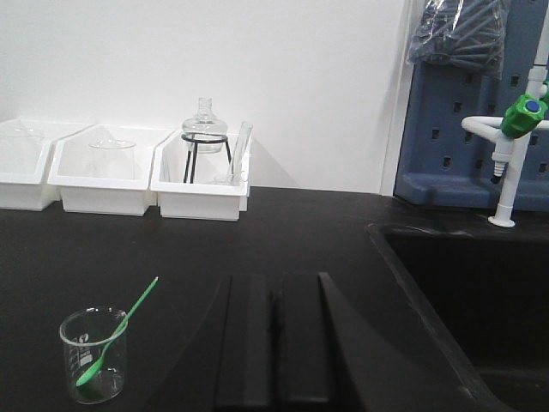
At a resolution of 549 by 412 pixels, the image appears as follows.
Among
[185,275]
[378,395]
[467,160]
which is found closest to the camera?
[378,395]

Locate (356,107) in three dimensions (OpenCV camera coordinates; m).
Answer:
(0.169, -0.175, 0.874)

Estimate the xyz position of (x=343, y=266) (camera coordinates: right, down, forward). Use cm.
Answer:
(9.6, 10.3, 58.7)

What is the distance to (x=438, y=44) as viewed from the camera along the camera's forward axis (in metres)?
0.747

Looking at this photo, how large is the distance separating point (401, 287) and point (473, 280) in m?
0.290

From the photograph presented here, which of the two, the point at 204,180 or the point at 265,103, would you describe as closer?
the point at 204,180

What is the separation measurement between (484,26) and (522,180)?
0.347m

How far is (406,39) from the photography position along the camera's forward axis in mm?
826

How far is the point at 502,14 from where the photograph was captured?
2.454ft

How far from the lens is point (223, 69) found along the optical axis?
84.2cm

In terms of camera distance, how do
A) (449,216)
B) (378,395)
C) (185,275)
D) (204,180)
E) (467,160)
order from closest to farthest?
(378,395) → (185,275) → (204,180) → (449,216) → (467,160)

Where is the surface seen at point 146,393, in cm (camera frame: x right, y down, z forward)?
(-10.4, 16.4, 34.9)

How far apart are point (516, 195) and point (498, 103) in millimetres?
186

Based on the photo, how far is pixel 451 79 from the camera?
2.732ft

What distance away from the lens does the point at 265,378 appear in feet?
0.247

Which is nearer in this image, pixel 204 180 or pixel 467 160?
pixel 204 180

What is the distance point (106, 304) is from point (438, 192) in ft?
2.037

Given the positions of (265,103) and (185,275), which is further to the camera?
(265,103)

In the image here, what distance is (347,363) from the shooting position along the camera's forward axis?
0.076 m

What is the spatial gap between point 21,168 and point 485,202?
87.8 cm

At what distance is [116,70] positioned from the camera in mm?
837

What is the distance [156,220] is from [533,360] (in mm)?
752

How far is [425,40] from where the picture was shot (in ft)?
2.459
